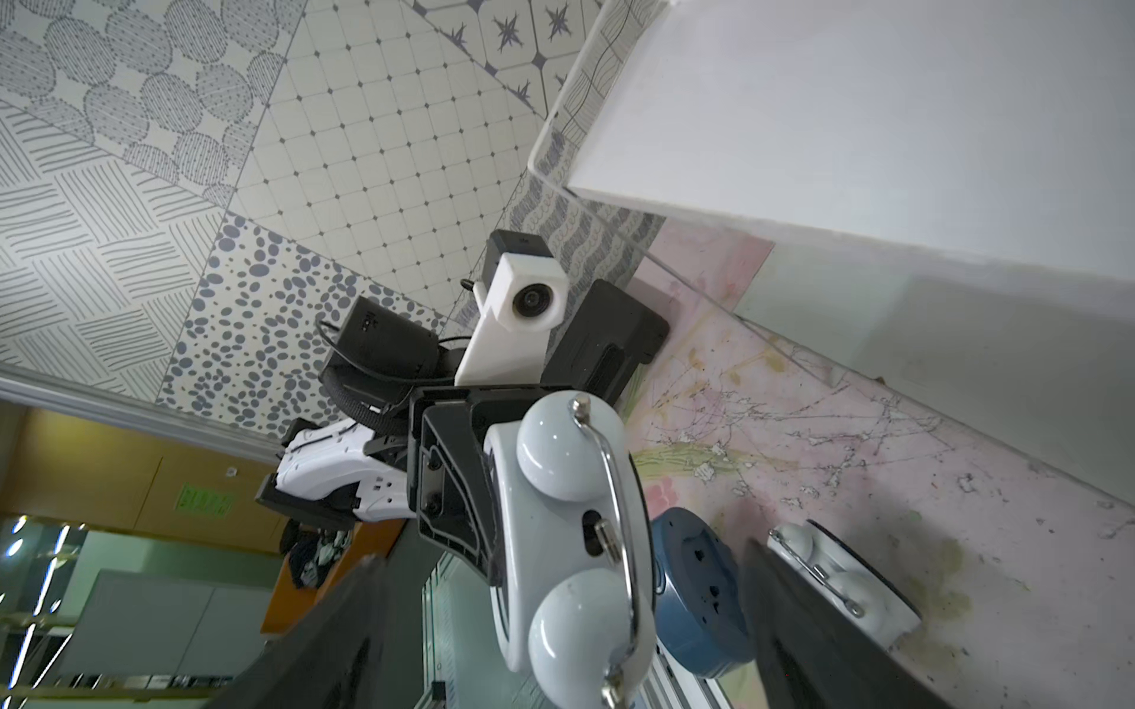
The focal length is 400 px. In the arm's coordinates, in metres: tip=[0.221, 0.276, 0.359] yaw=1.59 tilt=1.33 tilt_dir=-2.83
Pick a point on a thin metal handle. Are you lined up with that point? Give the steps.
Thin metal handle: at (581, 405)
Spot straight below the gripper: (967, 677)
Gap right in the picture ≈ 0.001 m
Gap up in the picture ≈ 0.047 m
Picture right, in the arm's axes = (cos(yaw), sin(yaw)) = (cos(1.59), sin(1.59)) = (-0.019, 1.000)
Picture up, in the arm's axes = (-sin(yaw), cos(yaw)) = (-1.000, -0.019)
Move = gap right · picture right + gap up · picture up = 0.001 · (-0.019, 1.000) + 0.047 · (-1.000, -0.019) = (-0.047, 0.000) m
Target = tip + move = (0.221, 0.276) + (-0.047, 0.000) = (0.174, 0.276) m
Length of the move = √((-0.047)² + 0.000²) = 0.047 m
Lined up (within 0.02 m)? 0.047 ≥ 0.02, so no
